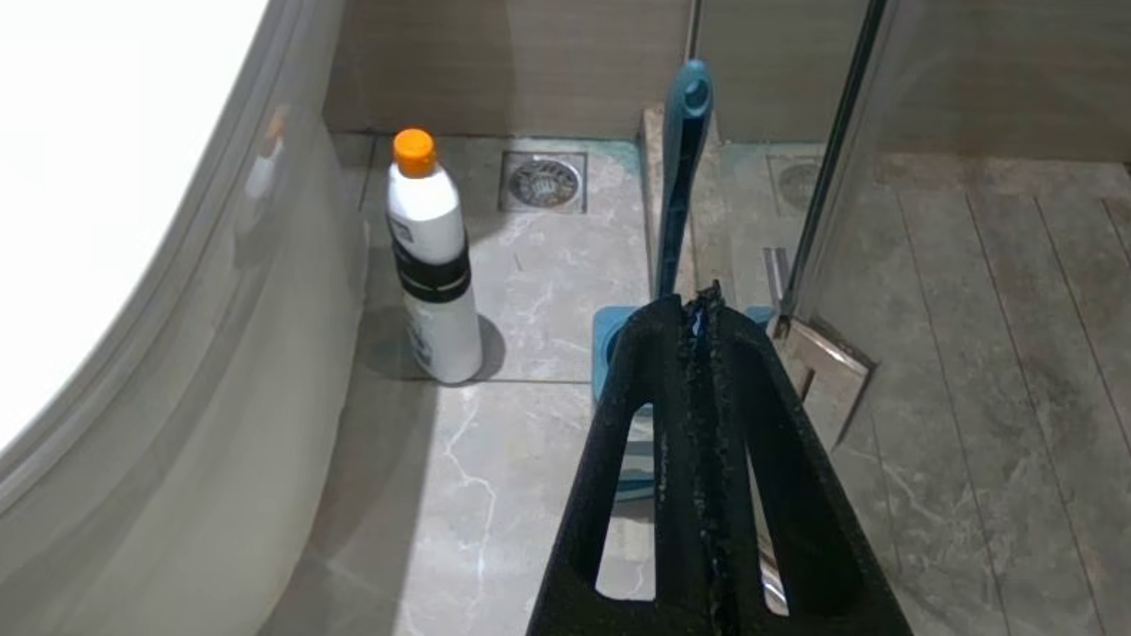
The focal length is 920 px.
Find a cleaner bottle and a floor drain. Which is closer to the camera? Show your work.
Cleaner bottle: pixel (420, 191), depth ≈ 72.4 cm
Floor drain: pixel (541, 184), depth ≈ 106.8 cm
Depths: 72.4 < 106.8
Answer: cleaner bottle
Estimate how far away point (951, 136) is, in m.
0.40
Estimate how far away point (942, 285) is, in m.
0.45
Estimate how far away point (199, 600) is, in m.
0.65
